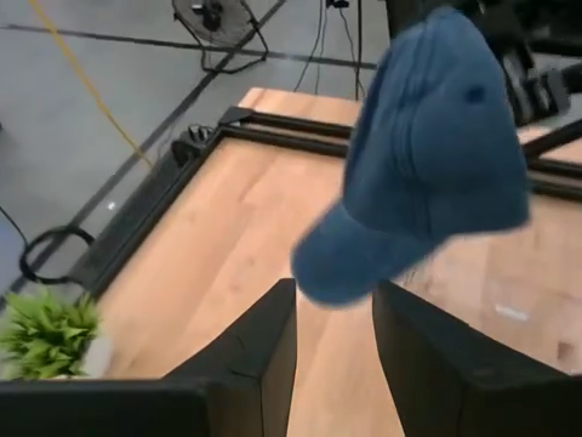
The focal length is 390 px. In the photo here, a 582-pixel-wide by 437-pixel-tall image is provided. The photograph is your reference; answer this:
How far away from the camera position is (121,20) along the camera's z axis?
11.300 feet

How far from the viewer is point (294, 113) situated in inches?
33.99

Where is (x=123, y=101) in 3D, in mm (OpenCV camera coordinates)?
(-1118, -779, 2612)

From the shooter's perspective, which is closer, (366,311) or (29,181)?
(366,311)

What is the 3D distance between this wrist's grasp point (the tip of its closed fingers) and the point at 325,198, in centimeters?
59.2

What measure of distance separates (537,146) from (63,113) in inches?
110.58

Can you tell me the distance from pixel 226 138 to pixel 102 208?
55.26 inches

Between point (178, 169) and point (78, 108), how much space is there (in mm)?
2275

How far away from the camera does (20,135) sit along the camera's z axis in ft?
8.17

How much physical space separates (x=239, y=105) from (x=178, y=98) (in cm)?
181.8

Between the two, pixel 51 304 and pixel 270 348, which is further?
pixel 51 304

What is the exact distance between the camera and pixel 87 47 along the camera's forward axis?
3184 millimetres

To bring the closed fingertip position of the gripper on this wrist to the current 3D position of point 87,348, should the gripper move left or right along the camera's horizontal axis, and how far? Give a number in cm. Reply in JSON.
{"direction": "left", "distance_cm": 25.2}

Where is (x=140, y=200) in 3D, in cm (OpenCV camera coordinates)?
(-28.4, -3.3, 73.9)

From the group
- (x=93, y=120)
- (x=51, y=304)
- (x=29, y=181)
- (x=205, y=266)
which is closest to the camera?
(x=51, y=304)

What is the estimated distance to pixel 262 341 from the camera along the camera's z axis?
69mm

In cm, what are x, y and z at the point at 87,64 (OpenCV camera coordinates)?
(-155.5, -117.4, 299.7)

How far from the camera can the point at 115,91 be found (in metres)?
2.70

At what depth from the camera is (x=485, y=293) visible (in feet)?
1.79

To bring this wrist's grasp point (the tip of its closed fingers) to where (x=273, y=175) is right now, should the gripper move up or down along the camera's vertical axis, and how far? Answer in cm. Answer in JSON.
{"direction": "up", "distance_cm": 10.2}

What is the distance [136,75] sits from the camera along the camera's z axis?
280.6 cm

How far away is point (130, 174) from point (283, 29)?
1.68 meters

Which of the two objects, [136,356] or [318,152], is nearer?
[136,356]

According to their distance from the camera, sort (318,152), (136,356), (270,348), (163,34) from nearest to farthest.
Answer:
(270,348)
(136,356)
(318,152)
(163,34)

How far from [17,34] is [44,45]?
466mm

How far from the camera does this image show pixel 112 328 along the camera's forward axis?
58.1 centimetres

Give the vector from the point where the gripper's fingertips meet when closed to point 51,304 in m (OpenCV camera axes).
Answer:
(-0.289, 0.079, 0.344)
